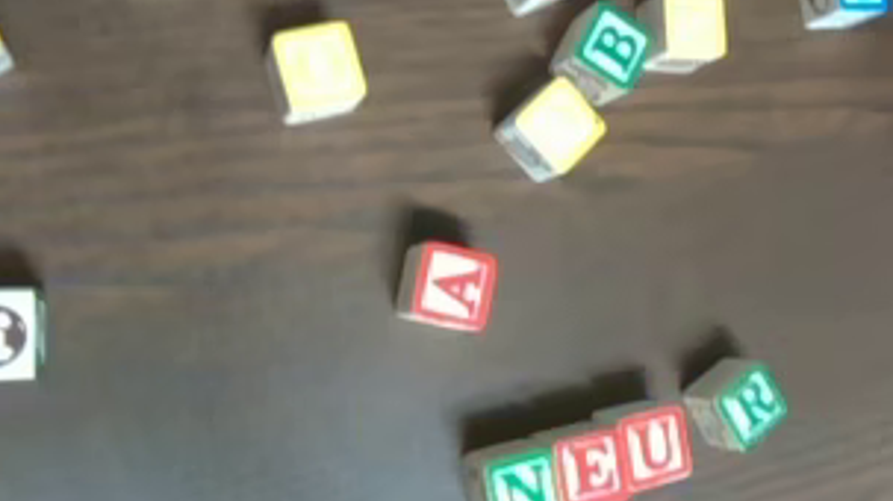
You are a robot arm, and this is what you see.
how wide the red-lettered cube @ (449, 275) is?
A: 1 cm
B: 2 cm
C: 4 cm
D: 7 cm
C

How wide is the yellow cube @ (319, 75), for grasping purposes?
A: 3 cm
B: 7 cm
A

